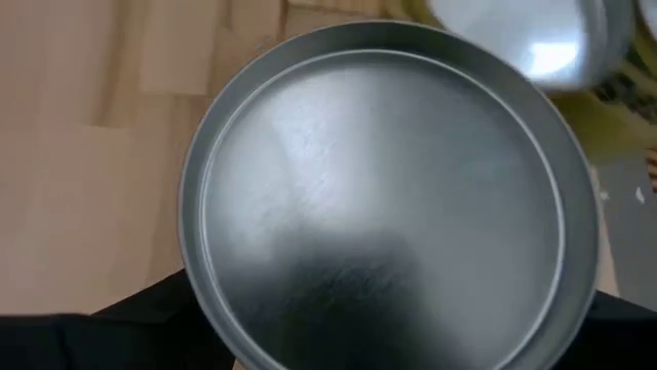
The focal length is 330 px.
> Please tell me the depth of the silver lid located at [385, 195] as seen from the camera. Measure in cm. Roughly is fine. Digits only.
8
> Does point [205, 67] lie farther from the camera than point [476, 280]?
Yes.
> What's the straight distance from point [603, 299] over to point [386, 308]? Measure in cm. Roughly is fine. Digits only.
4
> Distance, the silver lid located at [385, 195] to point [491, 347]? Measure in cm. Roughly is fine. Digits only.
4
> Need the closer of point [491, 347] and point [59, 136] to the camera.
point [491, 347]
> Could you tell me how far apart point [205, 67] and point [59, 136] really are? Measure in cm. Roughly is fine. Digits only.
10
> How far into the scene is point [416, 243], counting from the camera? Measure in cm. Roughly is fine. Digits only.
7
